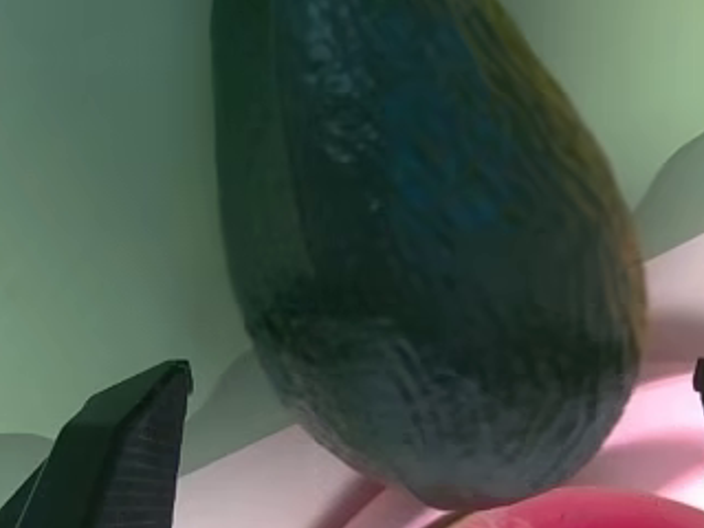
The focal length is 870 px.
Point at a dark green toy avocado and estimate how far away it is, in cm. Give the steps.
Location: (436, 273)
Endpoints: (228, 253), (573, 109)
Apparent size = √((573 - 228)² + (253 - 109)²) = 374 px
Actual size ≈ 5.2 cm
Distance from the camera = focal length × actual size / apparent size = 870 × 5.2 / 374 = 12.1 cm
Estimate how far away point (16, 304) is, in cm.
13.0
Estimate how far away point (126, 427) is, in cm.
10.4
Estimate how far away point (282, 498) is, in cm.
18.0
